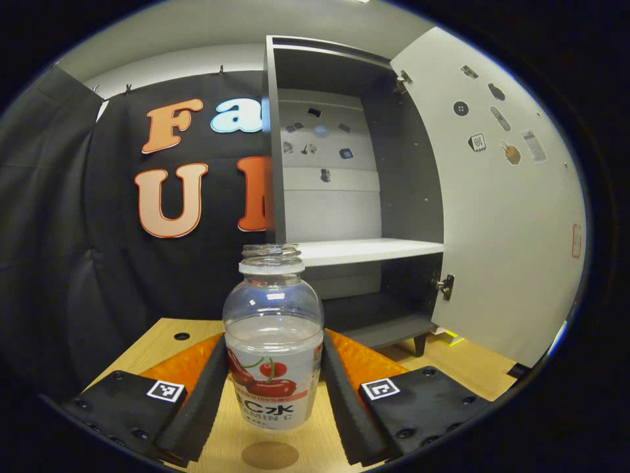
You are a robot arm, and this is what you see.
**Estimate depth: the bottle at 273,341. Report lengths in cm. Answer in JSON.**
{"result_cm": 9.6}

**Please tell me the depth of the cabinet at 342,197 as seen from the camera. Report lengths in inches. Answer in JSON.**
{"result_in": 24.7}

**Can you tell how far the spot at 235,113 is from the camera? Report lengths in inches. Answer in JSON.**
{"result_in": 28.5}

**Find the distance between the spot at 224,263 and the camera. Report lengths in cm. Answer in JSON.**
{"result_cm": 70.3}

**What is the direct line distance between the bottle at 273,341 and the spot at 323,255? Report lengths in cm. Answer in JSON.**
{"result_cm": 23.3}

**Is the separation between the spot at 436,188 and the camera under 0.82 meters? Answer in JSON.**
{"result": true}

